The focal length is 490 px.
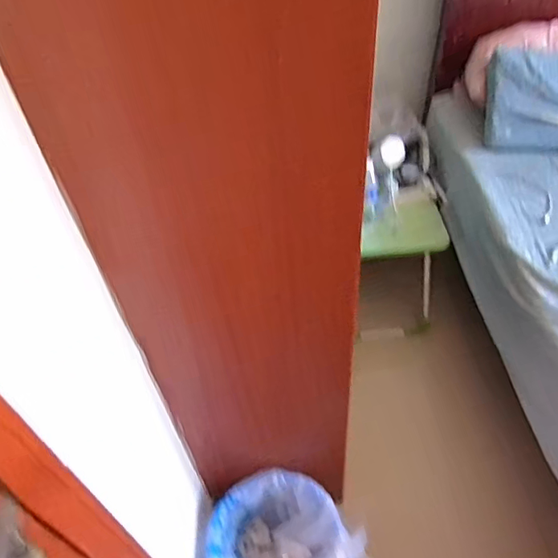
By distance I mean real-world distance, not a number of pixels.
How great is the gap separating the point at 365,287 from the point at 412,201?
33.1cm

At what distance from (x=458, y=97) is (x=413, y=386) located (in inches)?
40.57

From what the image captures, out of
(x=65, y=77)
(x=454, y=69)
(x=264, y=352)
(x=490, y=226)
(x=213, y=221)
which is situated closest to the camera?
(x=65, y=77)

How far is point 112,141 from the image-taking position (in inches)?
21.20

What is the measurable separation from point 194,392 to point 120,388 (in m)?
0.198

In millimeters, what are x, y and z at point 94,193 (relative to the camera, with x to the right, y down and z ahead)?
(-200, -90, 569)

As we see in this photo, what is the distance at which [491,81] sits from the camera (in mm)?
1580

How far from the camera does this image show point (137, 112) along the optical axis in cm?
53.0

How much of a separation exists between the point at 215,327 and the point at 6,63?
16.50 inches

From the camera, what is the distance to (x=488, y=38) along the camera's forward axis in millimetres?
1671

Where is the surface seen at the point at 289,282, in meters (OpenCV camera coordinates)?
(0.016, 0.008, 0.694)

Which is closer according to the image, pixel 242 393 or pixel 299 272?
pixel 299 272

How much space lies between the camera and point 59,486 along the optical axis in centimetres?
43.7

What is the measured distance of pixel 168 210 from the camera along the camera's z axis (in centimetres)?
60.8

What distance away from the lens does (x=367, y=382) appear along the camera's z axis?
1711 millimetres

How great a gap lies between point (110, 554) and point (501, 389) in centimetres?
128.2

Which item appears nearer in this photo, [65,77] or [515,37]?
[65,77]

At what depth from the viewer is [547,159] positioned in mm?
1493

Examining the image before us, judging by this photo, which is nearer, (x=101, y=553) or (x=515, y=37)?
(x=101, y=553)

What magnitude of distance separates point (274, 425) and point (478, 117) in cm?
125.8

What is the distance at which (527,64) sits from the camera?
5.047 feet

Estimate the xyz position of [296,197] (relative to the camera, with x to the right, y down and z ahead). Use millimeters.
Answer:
(23, -92, 593)

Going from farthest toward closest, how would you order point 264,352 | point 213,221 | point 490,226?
1. point 490,226
2. point 264,352
3. point 213,221
